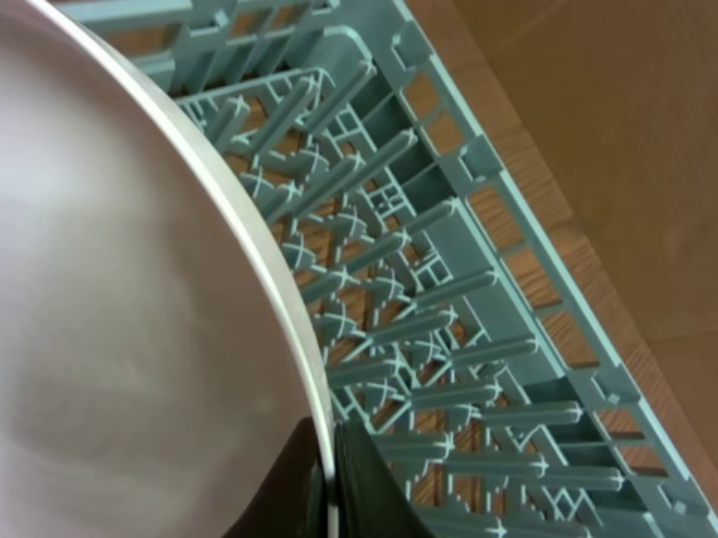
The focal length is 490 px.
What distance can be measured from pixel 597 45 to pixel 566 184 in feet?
0.484

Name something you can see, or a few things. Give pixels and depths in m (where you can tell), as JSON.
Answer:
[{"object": "dishwasher rack", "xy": [453, 316]}, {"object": "white plate", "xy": [36, 269], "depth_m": 0.110}]

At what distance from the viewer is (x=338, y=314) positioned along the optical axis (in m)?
0.317

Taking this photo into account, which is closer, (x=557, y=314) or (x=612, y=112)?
(x=557, y=314)

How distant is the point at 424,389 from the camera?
0.349 meters

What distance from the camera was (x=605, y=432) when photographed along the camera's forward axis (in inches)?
15.01

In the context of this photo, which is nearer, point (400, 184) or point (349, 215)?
point (349, 215)

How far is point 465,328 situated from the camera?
416 mm

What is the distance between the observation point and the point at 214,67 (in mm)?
301

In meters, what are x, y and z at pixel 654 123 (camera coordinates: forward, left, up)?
(0.486, -0.286, 0.142)

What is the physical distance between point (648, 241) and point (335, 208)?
14.45 inches

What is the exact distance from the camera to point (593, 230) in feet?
1.875

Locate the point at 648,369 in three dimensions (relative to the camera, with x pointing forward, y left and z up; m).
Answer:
(0.565, -0.325, -0.114)

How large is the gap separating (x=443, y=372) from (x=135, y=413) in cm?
27.8

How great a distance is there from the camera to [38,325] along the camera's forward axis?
4.55 inches

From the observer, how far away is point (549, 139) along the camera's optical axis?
22.12 inches

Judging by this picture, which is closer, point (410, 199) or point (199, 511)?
point (199, 511)

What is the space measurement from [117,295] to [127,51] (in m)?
0.186
